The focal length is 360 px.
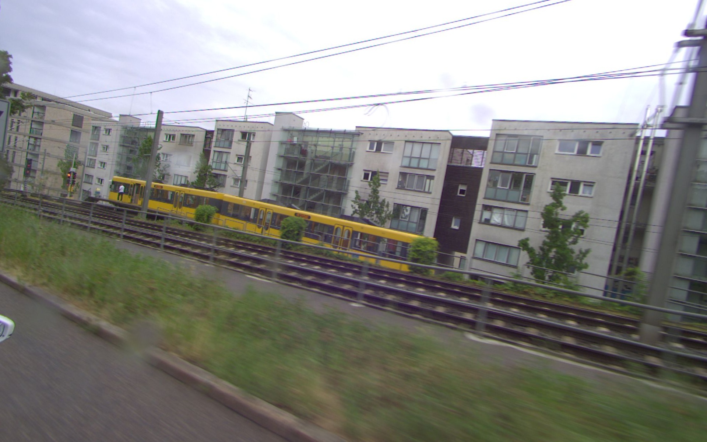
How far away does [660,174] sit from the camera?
23.5 metres

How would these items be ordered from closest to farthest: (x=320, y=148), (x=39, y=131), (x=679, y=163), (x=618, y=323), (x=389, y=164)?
(x=679, y=163), (x=618, y=323), (x=389, y=164), (x=320, y=148), (x=39, y=131)

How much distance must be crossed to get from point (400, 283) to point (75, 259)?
27.1ft

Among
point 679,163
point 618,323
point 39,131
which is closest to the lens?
point 679,163

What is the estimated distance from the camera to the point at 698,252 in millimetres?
24088

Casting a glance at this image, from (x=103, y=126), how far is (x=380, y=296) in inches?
2769

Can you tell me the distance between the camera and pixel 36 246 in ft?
20.7

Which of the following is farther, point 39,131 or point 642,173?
point 39,131

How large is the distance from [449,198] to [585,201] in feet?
32.7

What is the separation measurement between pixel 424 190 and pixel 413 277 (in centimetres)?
1945

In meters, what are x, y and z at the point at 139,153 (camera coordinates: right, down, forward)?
(-28.46, -9.82, 48.00)

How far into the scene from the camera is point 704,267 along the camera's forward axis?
2385 cm

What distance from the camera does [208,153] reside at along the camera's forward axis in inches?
1916

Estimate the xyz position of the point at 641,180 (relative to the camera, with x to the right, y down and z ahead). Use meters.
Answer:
(20.40, -3.45, 25.87)

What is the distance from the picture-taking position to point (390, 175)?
32.9 metres

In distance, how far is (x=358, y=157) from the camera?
34.8 m

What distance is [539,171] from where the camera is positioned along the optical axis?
87.5 ft

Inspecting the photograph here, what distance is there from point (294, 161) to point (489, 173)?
69.4 ft

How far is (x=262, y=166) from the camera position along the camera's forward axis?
41792mm

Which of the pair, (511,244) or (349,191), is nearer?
(511,244)

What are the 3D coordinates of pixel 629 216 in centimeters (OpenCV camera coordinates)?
(1964, -103, 2596)

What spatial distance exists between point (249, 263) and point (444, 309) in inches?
256
